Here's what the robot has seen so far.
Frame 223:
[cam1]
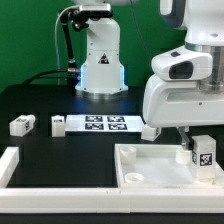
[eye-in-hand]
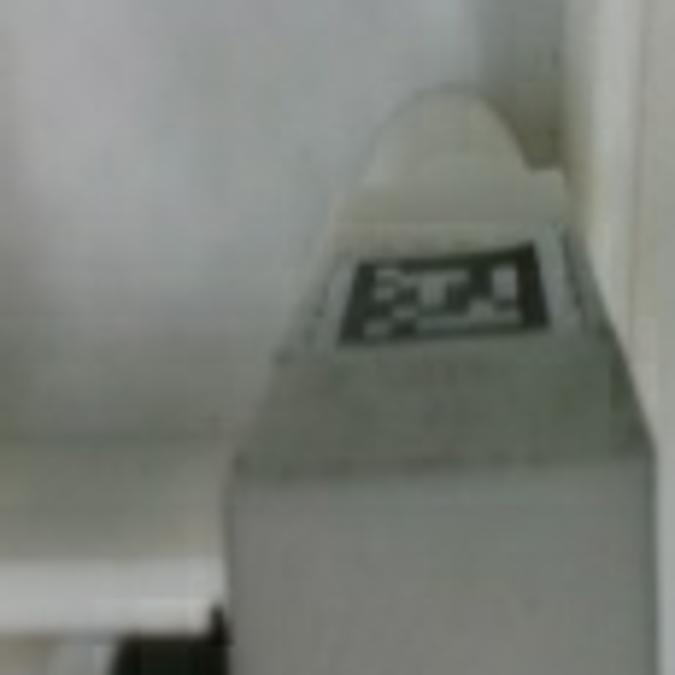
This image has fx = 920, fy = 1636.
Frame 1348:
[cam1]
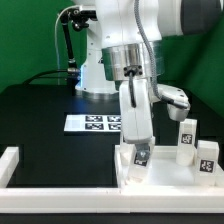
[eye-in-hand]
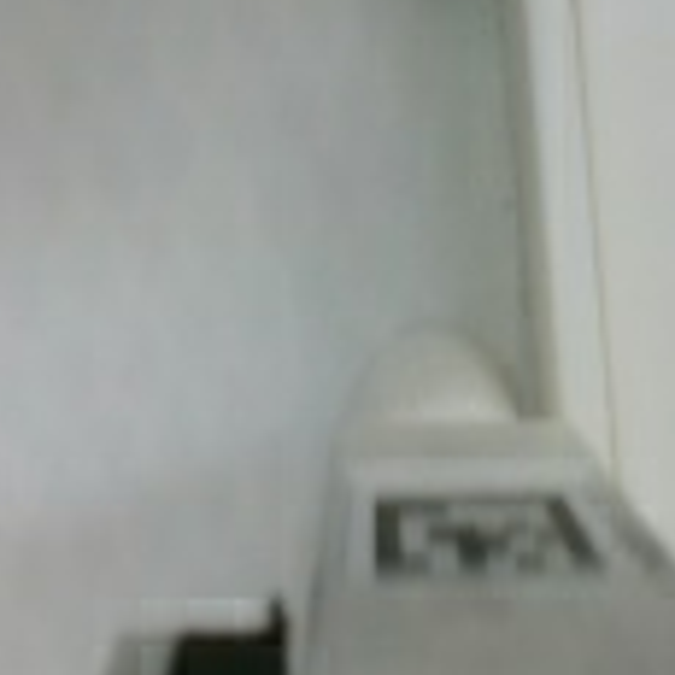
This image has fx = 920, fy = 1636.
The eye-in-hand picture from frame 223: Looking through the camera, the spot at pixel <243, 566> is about seven centimetres away.
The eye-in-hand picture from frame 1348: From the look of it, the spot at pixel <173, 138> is fifteen centimetres from the camera.
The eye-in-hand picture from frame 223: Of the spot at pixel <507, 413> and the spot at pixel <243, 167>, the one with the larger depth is the spot at pixel <243, 167>.
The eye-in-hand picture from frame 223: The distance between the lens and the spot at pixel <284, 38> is fifteen centimetres.
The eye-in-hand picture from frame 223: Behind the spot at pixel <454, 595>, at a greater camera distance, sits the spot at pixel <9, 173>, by nine centimetres.
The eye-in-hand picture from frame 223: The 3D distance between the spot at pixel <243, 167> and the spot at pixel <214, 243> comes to one centimetre.
